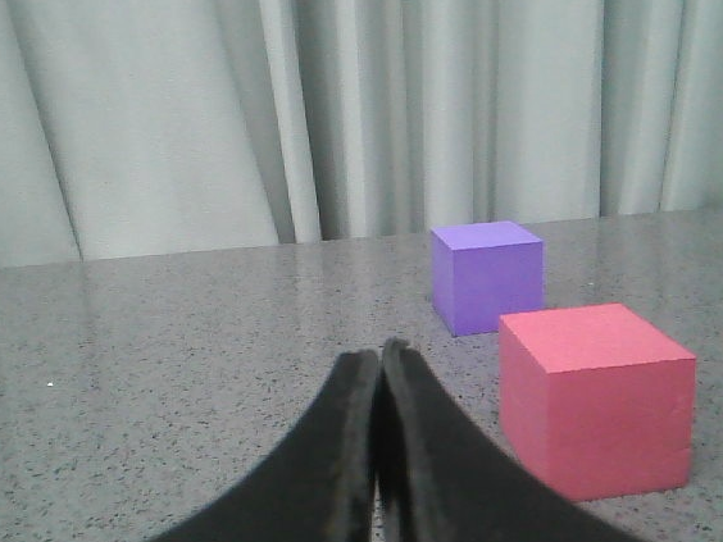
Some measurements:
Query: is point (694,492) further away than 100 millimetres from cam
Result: yes
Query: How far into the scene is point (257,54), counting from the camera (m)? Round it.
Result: Its depth is about 0.62 metres.
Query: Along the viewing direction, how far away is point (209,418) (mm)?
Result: I'd estimate 336 millimetres.
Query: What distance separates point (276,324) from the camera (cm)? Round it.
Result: The depth is 45 centimetres.
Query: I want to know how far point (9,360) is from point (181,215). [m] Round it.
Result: Roughly 0.25 metres.
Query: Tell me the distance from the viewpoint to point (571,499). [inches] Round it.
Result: Looks like 10 inches.
